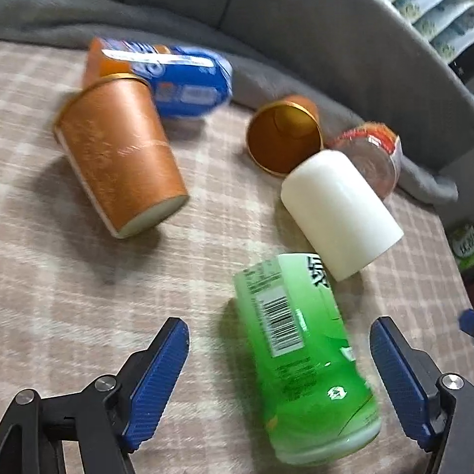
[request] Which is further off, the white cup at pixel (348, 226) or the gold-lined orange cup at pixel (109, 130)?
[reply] The white cup.
